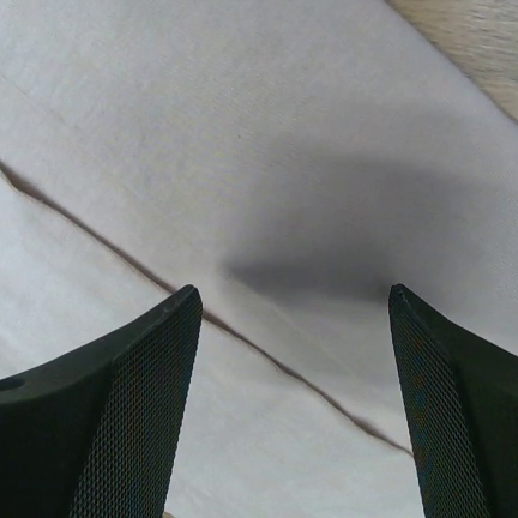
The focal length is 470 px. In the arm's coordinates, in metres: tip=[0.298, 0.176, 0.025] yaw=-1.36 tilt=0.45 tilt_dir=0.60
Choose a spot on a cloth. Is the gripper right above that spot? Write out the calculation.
Cloth: pixel (224, 103)
Going straight down, the gripper lands at: (299, 275)
Gap right in the image: about -0.021 m
Gap up in the image: about 0.057 m
Image right, in the arm's axes = (cos(yaw), sin(yaw)) = (cos(-1.36), sin(-1.36)) = (0.209, -0.978)
Image up, in the arm's axes = (-sin(yaw), cos(yaw)) = (0.978, 0.209)
Move = gap right * image right + gap up * image up = -0.021 * (0.209, -0.978) + 0.057 * (0.978, 0.209) = (0.051, 0.032) m
Goal = tip + move = (0.298, 0.176) + (0.051, 0.032) = (0.349, 0.208) m
Distance to move = sqrt(0.051^2 + 0.032^2) = 0.060 m
Lined up (within 0.02 m)? 0.060 >= 0.02, so no
